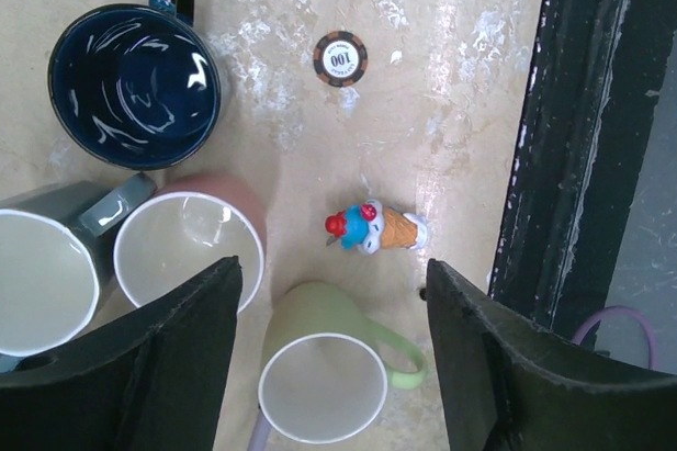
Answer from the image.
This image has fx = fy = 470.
If a push sent the ice-cream toy sliding away from the dark blue mug located at (x=136, y=77), which direction would it head from the camera's viewpoint, right or left?
right
If the green mug located at (x=326, y=374) were shoved sideways into the pink mug located at (x=198, y=225), which side of the green mug located at (x=326, y=374) would take the hit, right or left, as the camera sees it?
left
Reading the image from left to right, which do you come to first, the ice-cream toy or the pink mug located at (x=198, y=225)?
the pink mug
Is nudging the dark blue mug located at (x=136, y=77) to the left in the camera frame the way to close the gap between it and the gripper?
no
If you read the image row by row starting at the top edge, which of the ice-cream toy or the poker chip located at (x=339, y=55) comes up first?
the poker chip
